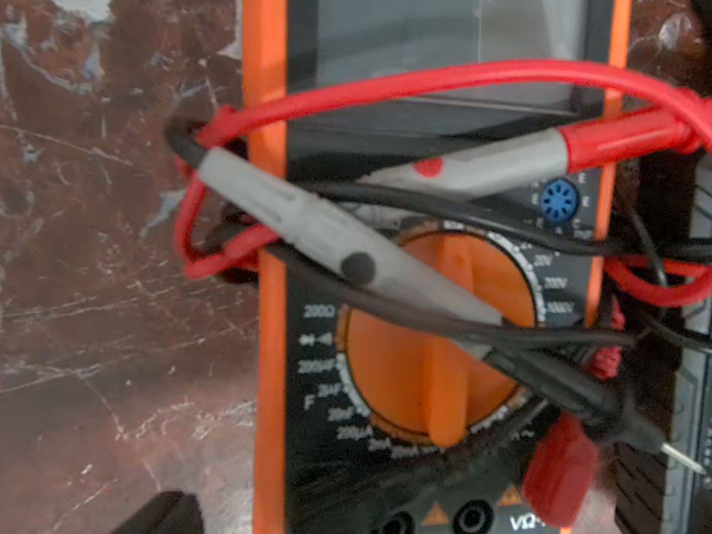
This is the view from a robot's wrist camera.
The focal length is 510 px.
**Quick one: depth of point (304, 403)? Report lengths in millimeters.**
109

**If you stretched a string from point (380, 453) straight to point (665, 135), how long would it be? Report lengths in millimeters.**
87

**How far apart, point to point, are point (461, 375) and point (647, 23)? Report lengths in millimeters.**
121

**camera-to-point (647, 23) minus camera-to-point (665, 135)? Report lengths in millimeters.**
46

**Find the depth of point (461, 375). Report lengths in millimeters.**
104

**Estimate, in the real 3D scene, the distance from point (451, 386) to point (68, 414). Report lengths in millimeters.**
112

